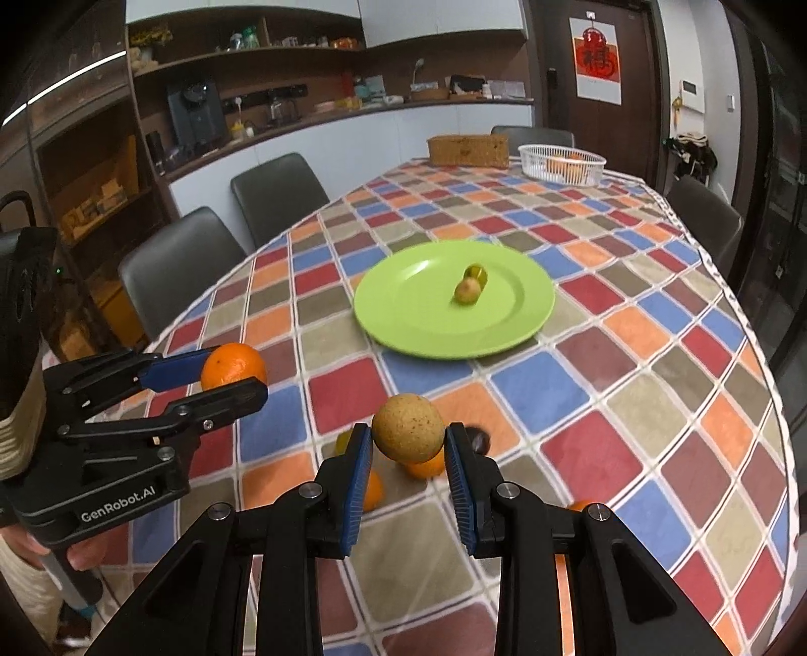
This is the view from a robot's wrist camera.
Along the viewing direction, how far away is the speckled tan fruit near (x=409, y=435)?
[A] 0.29 m
[B] 0.47 m
[C] 0.18 m
[D] 0.11 m
D
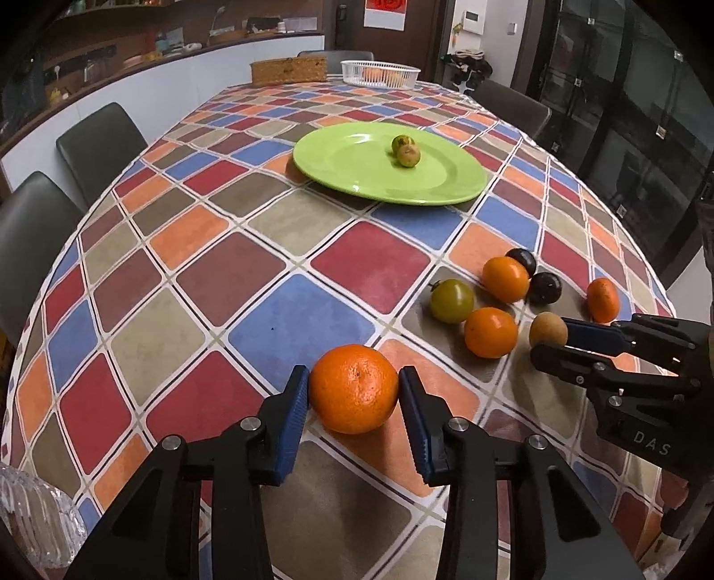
Along the viewing direction, how far away is the woven box near (x=289, y=70)?
[A] 2.53 m
[B] 0.64 m
[C] 1.27 m
B
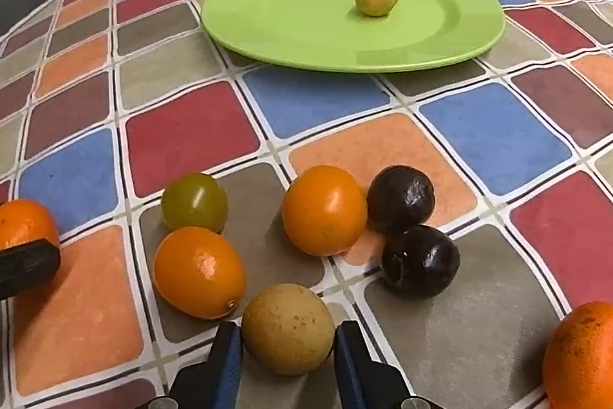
Along the viewing direction, how far away is the green tomato near (x=194, y=202)?
[A] 1.54 m
[B] 0.71 m
[C] 0.33 m
[D] 0.15 m
D
